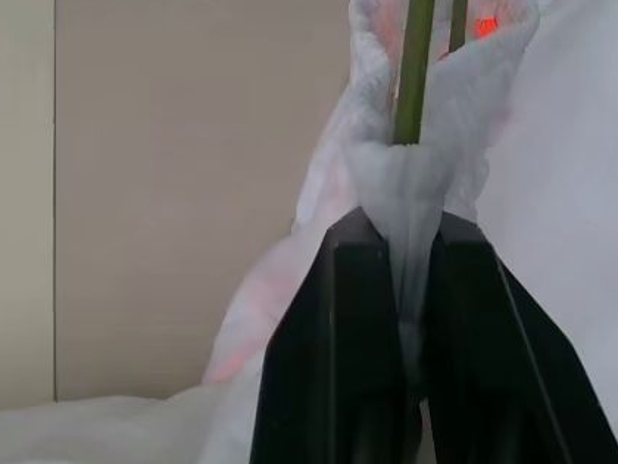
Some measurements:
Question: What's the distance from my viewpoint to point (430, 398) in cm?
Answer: 7.4 cm

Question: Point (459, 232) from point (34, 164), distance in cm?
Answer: 26.9 cm

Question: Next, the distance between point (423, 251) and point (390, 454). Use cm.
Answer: 2.5 cm

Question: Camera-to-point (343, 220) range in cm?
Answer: 7.7 cm

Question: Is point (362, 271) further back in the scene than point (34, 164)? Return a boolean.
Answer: False

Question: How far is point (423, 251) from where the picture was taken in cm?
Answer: 7.4 cm

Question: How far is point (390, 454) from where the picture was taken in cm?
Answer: 6.2 cm

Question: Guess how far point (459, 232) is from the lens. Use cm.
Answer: 7.4 cm

